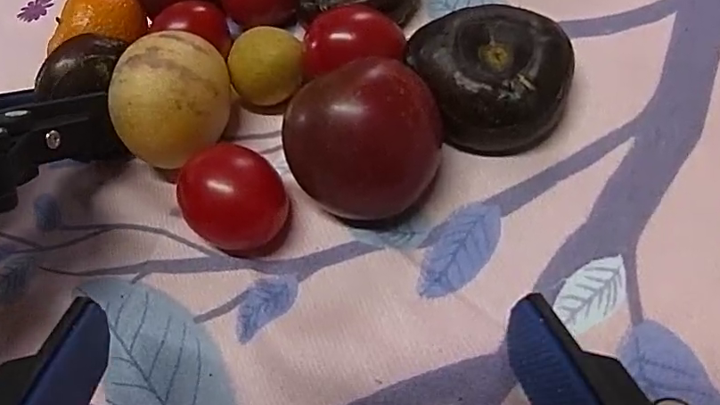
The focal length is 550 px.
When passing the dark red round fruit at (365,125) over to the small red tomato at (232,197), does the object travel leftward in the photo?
Yes
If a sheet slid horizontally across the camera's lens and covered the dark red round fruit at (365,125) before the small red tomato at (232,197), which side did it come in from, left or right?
Right
